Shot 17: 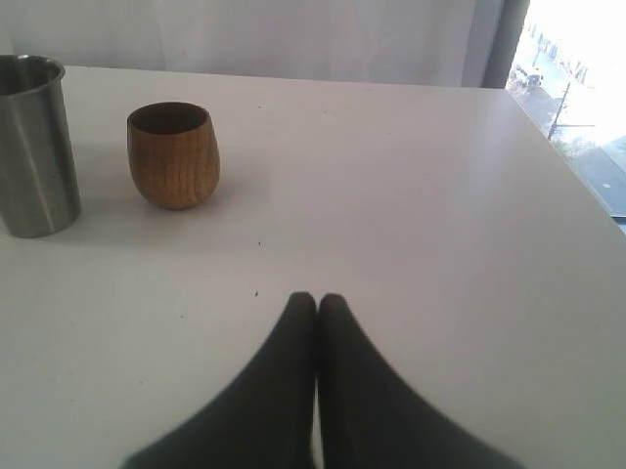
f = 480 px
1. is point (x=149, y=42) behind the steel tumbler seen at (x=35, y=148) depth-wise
yes
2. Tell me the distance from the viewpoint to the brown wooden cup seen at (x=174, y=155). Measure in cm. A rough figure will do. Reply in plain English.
Approximately 42 cm.
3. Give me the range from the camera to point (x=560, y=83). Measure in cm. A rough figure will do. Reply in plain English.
It's 193 cm away.
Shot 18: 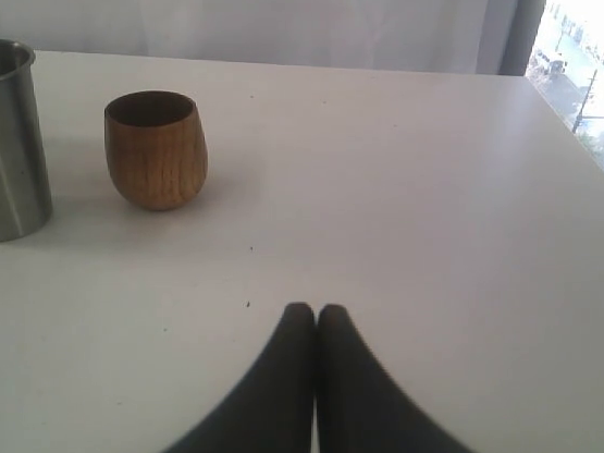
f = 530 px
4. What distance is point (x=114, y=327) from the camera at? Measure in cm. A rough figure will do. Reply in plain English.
The depth is 35 cm.
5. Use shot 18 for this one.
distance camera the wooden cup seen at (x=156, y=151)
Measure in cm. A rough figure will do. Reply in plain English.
42 cm.
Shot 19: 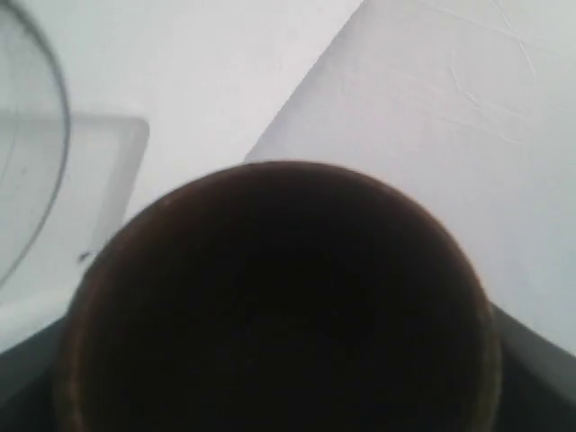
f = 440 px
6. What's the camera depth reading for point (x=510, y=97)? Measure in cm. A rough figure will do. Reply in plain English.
Its depth is about 84 cm.
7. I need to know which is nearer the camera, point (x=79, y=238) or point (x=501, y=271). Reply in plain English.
Point (x=79, y=238).
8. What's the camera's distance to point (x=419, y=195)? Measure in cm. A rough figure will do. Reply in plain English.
It's roughly 75 cm from the lens.
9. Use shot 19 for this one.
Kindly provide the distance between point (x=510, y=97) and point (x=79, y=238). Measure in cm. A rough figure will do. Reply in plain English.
Roughly 78 cm.
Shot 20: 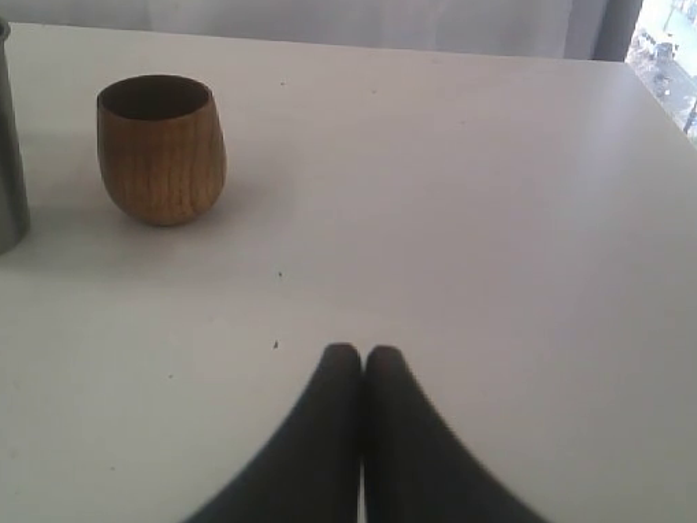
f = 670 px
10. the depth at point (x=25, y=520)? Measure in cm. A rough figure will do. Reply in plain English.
That's 29 cm.
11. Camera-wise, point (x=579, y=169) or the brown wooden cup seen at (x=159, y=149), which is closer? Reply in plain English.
The brown wooden cup seen at (x=159, y=149) is the nearer one.
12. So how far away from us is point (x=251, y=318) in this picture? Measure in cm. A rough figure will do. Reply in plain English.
Around 39 cm.
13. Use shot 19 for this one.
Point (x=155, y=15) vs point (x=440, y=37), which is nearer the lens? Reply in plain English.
I'd say point (x=155, y=15).
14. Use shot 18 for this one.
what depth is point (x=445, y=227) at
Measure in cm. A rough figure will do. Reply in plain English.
46 cm or so.
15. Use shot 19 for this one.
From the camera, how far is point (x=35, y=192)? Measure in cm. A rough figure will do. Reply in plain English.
Its depth is about 32 cm.
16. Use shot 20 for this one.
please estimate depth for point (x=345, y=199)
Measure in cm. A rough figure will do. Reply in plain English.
About 50 cm from the camera.
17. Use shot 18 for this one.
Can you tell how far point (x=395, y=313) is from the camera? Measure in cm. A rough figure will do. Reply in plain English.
The camera is 37 cm from point (x=395, y=313).
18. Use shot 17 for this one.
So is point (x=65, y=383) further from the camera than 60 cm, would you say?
no
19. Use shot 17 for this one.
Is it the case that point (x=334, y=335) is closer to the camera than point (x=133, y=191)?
yes
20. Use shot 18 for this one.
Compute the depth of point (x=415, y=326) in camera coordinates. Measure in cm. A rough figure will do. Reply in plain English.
Close to 36 cm.
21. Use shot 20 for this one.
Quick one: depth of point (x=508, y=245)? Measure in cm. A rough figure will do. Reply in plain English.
The depth is 46 cm.
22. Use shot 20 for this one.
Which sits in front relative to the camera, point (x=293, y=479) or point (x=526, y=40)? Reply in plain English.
Closer: point (x=293, y=479)
